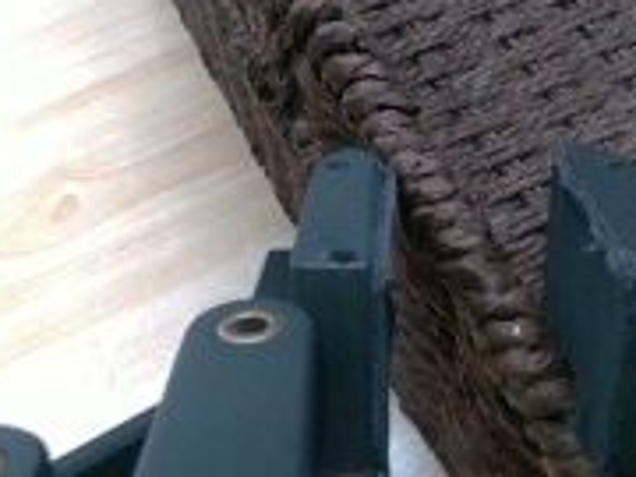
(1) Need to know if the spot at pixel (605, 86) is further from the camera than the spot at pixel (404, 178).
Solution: yes
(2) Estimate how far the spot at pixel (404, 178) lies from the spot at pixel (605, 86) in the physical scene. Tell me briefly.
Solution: 5.4 inches
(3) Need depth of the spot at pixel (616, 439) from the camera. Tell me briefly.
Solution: Close to 3.3 inches.
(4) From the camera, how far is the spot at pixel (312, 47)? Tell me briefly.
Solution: Roughly 5.5 inches.
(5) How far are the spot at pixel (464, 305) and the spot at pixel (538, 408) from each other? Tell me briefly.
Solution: Approximately 0.7 inches.
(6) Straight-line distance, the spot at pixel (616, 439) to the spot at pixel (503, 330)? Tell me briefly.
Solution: Close to 0.8 inches.
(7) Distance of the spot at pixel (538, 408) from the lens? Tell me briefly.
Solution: Approximately 3.7 inches.
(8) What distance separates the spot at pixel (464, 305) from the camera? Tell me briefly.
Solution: About 4.1 inches.
